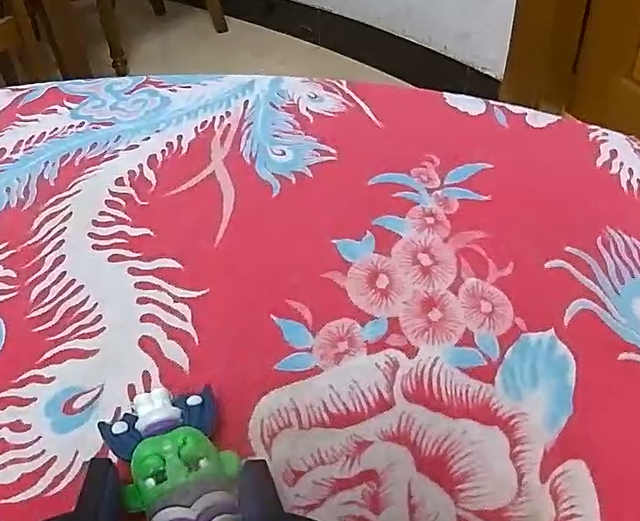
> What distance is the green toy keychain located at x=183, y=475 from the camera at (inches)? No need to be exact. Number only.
4
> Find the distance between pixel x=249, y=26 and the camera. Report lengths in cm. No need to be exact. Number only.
164
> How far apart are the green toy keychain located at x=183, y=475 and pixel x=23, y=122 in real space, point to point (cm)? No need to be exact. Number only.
22
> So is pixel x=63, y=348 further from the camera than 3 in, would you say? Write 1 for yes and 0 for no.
1
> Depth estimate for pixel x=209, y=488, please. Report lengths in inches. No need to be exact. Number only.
4
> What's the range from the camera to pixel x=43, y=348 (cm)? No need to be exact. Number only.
15
